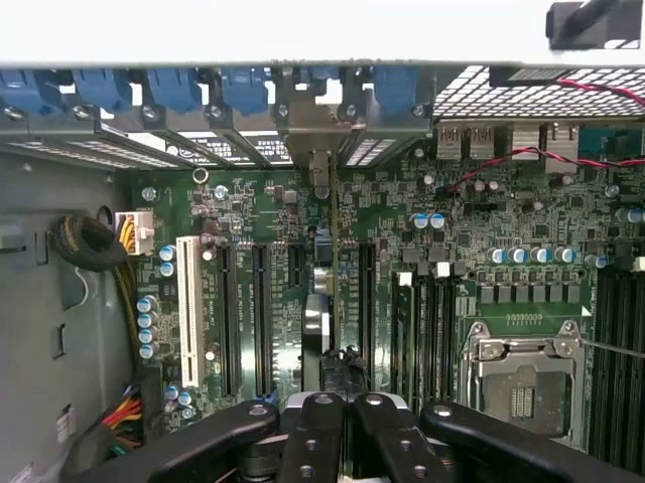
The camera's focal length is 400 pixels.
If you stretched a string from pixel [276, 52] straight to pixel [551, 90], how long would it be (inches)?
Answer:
roughly 4.6 in
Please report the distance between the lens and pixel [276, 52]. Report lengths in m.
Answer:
It's 0.078 m away.
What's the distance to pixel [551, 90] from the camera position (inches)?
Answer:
I'd say 5.7 in.
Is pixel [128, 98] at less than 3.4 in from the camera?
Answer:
no
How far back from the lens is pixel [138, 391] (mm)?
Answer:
About 216 mm from the camera.
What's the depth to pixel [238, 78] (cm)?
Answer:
I'd estimate 10.6 cm.
